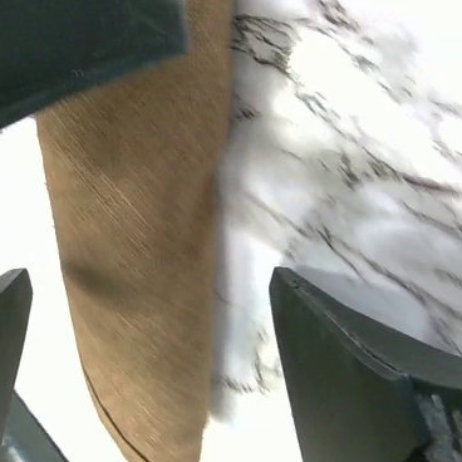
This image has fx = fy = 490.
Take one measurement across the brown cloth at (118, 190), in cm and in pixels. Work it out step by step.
Physical span ≈ 4.9 cm
Edges: (48, 185), (215, 197)
Span in pixels = √((215 − 48)² + (197 − 185)²) = 167 px
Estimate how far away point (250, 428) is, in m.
0.191
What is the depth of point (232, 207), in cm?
15.9
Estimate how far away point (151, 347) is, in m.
0.157
